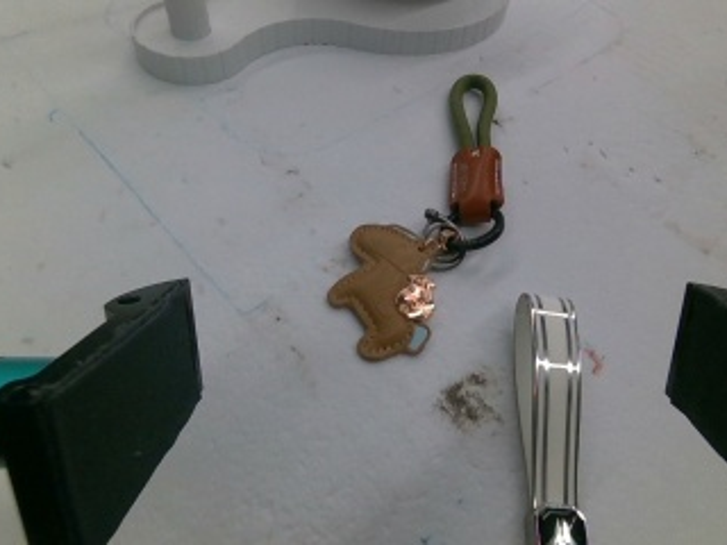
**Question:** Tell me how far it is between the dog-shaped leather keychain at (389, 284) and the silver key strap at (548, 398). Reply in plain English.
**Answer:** My estimate is 70 mm.

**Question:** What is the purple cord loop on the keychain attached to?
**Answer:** The loop is green, not purple; it's attached to a reddish-brown leather piece.

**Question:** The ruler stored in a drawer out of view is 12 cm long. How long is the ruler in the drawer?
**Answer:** 12 cm

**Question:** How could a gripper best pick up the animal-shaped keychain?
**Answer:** Pinch its leather body gently from both sides.

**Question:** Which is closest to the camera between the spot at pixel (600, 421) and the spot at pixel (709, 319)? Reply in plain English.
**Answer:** The nearer one is the spot at pixel (709, 319).

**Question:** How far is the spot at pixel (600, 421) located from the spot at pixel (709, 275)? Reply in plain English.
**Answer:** 99 mm or so.

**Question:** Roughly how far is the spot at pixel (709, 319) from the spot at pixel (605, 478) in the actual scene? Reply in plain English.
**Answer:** Looks like 102 mm.

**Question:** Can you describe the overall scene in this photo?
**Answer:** A brown leather animal-shaped keychain with a green cord loop lies on a smudged white surface, near a white and silver strap. Black gripper jaws show at the left and right edges. A light grey object with a curved base stands at the top.

